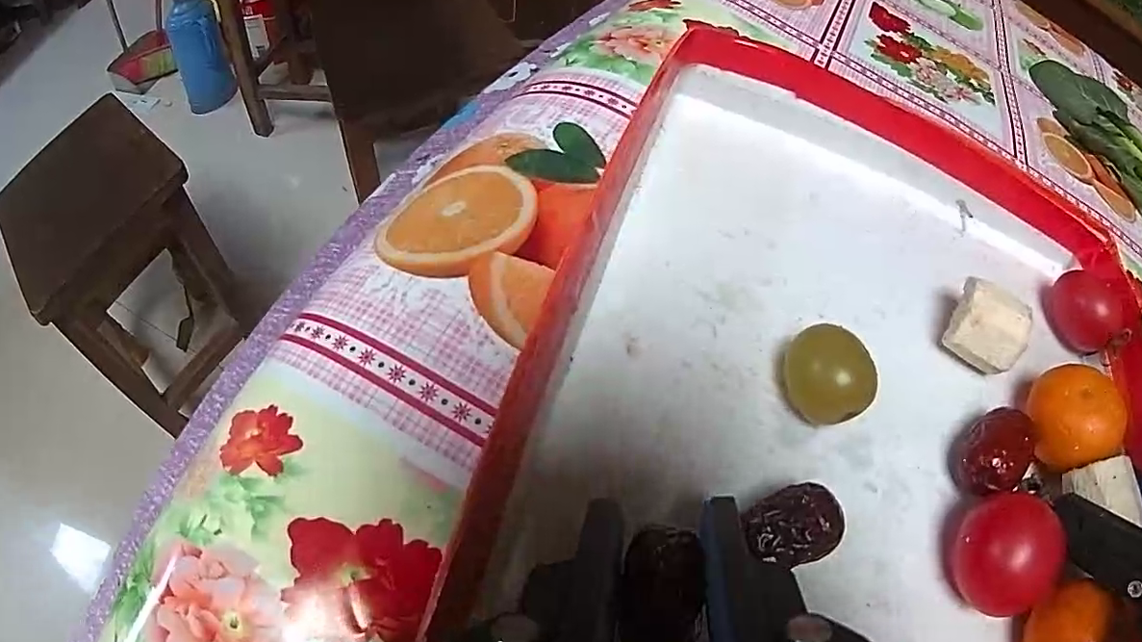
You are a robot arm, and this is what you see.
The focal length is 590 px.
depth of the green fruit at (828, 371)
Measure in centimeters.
14 cm.
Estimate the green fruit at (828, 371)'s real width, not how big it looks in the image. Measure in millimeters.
23 mm.
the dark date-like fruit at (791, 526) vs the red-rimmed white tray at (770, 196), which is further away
The red-rimmed white tray.
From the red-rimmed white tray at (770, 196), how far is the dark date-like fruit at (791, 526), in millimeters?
113 mm.
